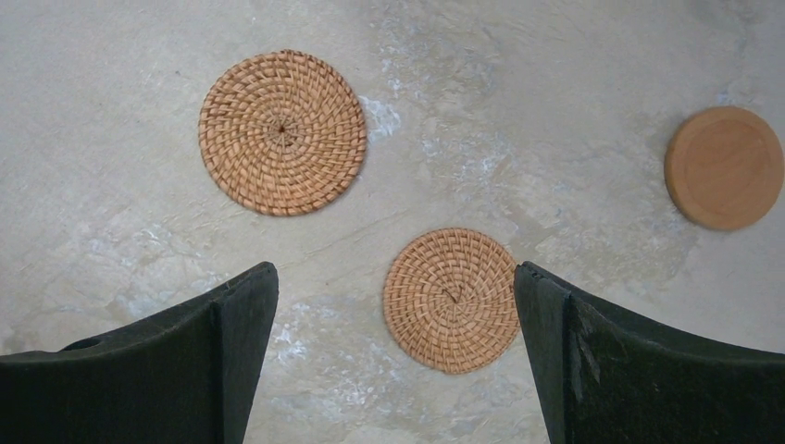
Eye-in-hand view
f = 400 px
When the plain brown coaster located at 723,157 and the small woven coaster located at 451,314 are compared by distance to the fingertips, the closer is the small woven coaster.
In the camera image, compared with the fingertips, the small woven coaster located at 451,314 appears lower.
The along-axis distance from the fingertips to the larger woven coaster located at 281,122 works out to 13 cm.
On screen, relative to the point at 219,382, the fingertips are higher.
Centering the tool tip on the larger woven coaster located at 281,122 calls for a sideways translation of 7 cm to the left.
